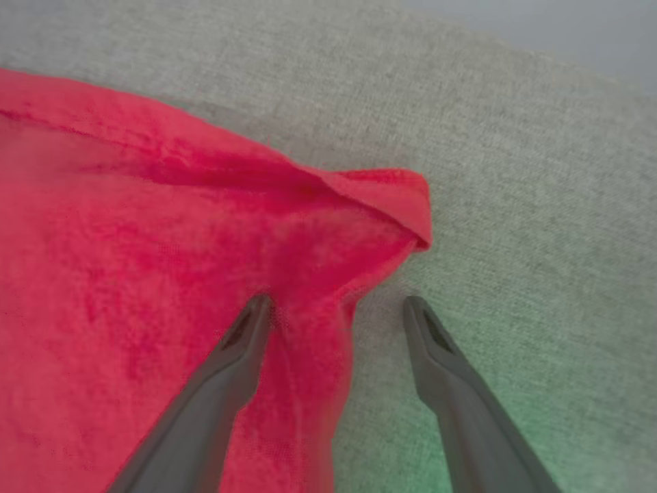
- camera to the surface at [51, 148] distance pls
Use millimetres. No need to be exact. Leave out the unit.
= 125
- Depth of the surface at [542, 384] from the viewer? Use millimetres. No need to be exact. Leave out the unit.
= 103
- Estimate the distance from the camera to the surface at [102, 218]. Use millimetres. No need to be exact. Leave out the unit.
= 118
- Depth to the surface at [276, 234], please. Use millimetres. No need to be exact. Leave out the unit.
= 111
- In this image, is the surface at [152, 85] over 240 mm away from the camera? Reply YES or NO.
= NO
- Tell me the distance from the viewpoint to the surface at [329, 139]. Use millimetres. No need to be exact. Leave out the unit.
= 119
- Estimate the distance that separates the surface at [38, 244] and the surface at [152, 85]. Use millimetres. No need to be exact. Leave out the unit.
= 70
- The surface at [38, 244] — depth? Use millimetres. No need to be exact. Leave out the unit.
= 118
